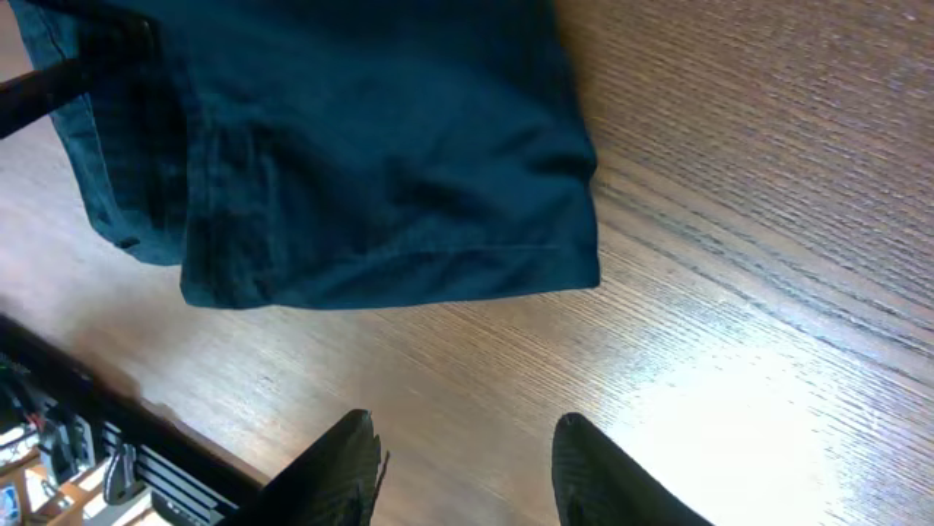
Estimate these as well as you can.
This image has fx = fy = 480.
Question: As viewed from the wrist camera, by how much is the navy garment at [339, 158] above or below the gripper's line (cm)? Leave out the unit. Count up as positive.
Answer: +2.2

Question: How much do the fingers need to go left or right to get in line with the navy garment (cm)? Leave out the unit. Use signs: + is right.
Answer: -6.0

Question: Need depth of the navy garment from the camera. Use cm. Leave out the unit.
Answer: 22.7

